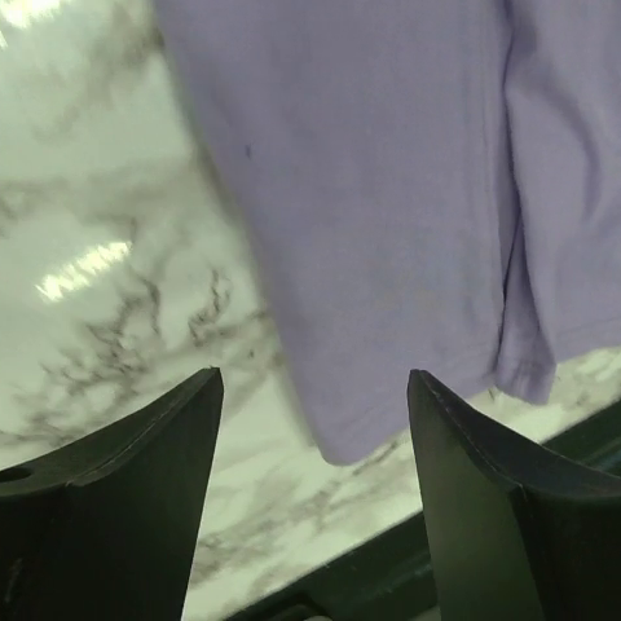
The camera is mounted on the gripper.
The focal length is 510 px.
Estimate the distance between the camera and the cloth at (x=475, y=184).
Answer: Maybe 0.213 m.
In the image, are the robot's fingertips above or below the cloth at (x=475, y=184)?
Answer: The robot's fingertips appear below the cloth at (x=475, y=184) in the image.
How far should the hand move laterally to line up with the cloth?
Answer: 0.065 m right, roughly.
